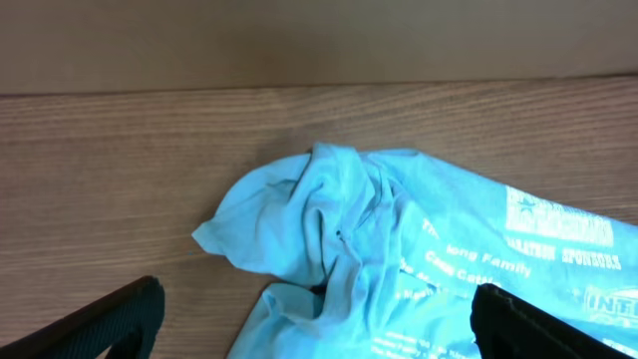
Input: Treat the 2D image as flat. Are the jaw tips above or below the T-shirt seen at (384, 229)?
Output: below
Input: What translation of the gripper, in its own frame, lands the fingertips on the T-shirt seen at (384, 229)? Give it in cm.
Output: right: 5.5 cm; down: 8.6 cm; forward: 15.8 cm
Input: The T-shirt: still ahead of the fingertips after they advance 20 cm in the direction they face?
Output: no
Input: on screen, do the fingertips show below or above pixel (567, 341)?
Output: above
